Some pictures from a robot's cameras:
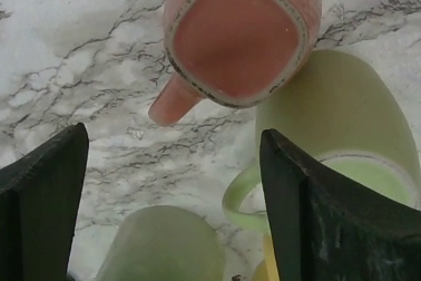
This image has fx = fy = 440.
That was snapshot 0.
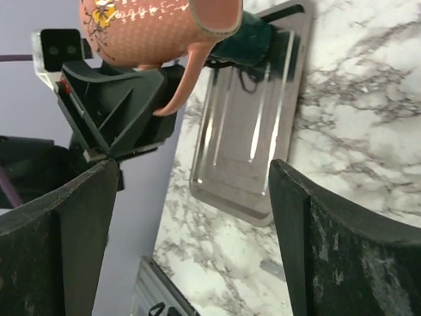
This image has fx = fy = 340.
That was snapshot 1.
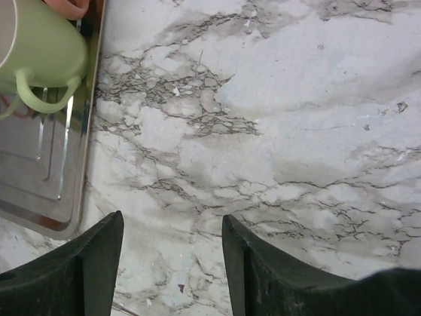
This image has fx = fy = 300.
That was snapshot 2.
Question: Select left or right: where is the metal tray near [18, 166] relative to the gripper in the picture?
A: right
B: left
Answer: B

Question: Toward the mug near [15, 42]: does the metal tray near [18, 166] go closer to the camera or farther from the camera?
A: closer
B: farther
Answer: A

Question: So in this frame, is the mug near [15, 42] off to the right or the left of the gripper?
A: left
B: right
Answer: A

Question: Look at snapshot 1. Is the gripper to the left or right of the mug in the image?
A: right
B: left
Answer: A

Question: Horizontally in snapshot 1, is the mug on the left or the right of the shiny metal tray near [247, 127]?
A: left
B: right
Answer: A

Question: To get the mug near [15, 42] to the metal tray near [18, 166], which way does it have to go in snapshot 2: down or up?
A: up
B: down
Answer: B

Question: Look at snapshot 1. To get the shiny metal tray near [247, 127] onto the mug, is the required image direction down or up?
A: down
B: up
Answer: B

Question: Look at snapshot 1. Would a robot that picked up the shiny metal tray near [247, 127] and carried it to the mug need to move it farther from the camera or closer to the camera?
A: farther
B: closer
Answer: B

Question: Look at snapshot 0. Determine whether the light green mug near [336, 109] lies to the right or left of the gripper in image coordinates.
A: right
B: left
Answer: A

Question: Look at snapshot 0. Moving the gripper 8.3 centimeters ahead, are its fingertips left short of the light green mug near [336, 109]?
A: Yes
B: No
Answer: B

